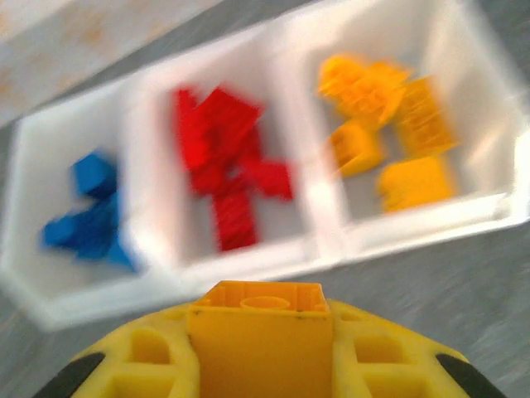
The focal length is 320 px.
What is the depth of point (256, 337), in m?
0.07
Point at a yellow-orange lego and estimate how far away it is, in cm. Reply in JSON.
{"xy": [258, 332], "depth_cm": 6.5}
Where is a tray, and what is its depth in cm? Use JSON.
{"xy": [248, 261], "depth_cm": 22.0}
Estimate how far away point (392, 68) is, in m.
0.28
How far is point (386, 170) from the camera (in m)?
0.23
